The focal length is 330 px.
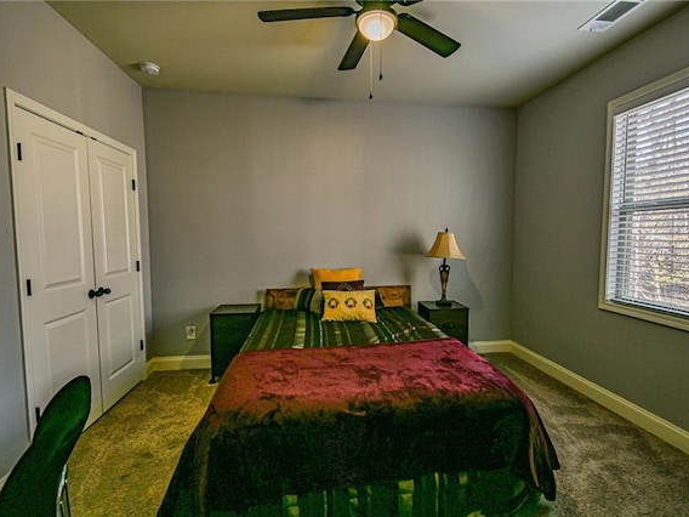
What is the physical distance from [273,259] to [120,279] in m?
1.33

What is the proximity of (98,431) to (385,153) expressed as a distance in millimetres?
3420

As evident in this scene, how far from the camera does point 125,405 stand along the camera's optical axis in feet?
9.00

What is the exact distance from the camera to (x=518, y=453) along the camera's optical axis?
5.11 ft

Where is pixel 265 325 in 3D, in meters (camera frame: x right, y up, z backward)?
(-0.66, -0.57, -2.81)

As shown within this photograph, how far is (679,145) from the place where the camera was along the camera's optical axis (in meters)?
2.08

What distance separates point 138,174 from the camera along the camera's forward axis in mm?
3210

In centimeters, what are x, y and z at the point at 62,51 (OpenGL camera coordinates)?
(-185, 136, -224)

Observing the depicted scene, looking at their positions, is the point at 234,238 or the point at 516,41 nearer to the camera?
the point at 516,41

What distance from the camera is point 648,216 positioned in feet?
7.53

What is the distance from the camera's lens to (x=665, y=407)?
215 centimetres

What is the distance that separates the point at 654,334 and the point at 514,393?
4.66 feet

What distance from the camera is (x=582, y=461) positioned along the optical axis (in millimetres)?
1965

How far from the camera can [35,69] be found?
6.68ft

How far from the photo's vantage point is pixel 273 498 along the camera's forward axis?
1442 mm

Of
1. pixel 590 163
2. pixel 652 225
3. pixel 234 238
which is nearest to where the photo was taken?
pixel 652 225

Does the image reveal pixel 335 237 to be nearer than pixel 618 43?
No

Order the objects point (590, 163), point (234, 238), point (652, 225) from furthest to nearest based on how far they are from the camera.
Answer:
point (234, 238) → point (590, 163) → point (652, 225)

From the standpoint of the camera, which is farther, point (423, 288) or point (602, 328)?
point (423, 288)

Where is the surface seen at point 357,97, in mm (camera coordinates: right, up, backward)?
(134, 1664, -3447)

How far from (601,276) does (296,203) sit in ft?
9.27

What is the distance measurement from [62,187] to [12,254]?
565 mm

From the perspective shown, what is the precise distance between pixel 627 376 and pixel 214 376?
11.2ft
